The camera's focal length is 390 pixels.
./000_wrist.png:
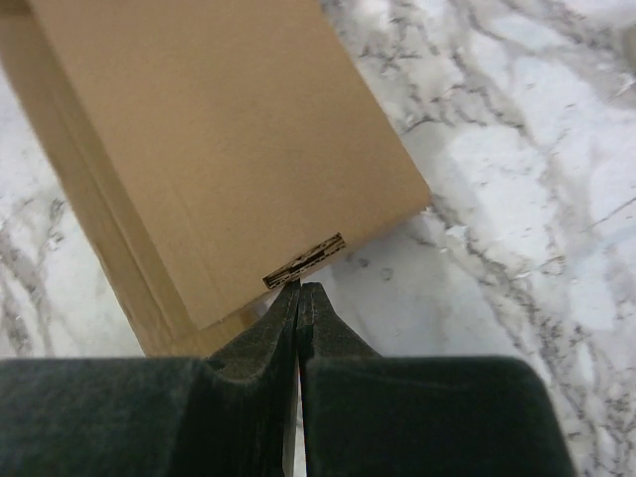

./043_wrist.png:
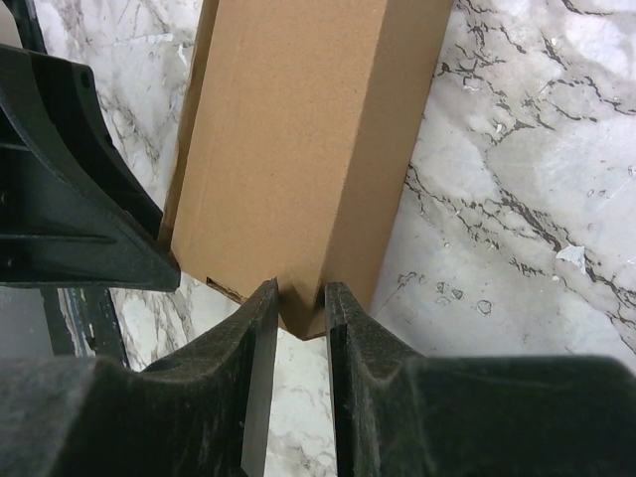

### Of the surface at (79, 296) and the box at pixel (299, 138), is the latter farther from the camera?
nope

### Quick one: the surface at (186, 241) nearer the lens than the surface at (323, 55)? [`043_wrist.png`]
nope

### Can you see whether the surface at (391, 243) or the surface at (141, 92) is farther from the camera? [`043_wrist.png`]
the surface at (141, 92)

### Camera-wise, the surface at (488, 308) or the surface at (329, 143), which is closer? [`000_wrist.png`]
the surface at (329, 143)

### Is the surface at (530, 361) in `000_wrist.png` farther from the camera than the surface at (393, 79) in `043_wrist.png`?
yep

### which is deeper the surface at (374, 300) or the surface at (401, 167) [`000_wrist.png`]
the surface at (374, 300)

